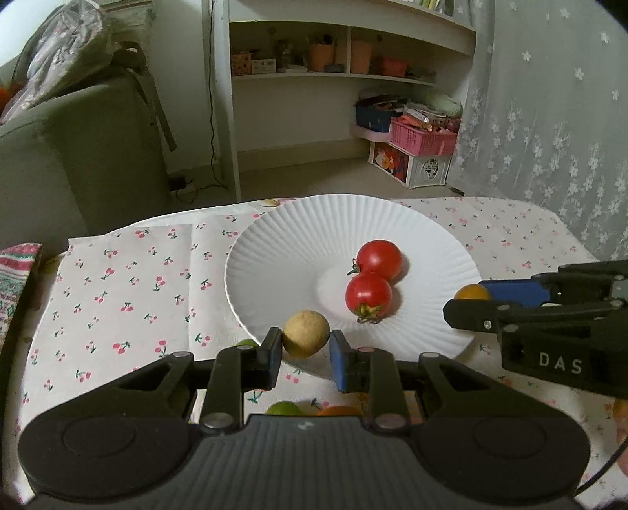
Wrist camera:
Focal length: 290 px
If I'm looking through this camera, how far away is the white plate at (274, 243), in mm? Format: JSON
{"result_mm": 263}
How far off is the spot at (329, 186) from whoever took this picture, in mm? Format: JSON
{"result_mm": 1142}
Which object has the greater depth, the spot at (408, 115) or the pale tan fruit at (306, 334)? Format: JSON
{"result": "spot at (408, 115)"}
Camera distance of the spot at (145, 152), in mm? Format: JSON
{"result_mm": 612}
